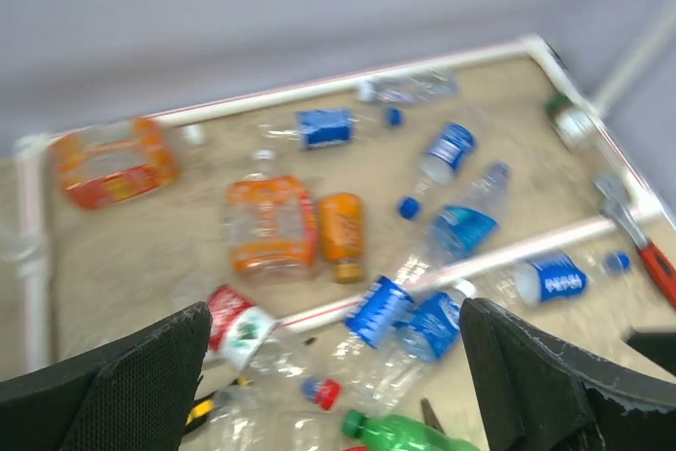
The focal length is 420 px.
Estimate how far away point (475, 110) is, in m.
0.735
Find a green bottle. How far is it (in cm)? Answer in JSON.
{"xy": [405, 444], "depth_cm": 45.9}
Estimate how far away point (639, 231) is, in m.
0.621
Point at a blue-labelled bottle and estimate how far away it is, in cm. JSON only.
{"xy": [314, 128], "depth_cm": 63.1}
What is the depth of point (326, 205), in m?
0.571
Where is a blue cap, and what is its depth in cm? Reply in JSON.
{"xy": [411, 206], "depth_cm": 60.2}
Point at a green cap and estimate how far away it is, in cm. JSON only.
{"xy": [354, 418], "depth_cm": 48.7}
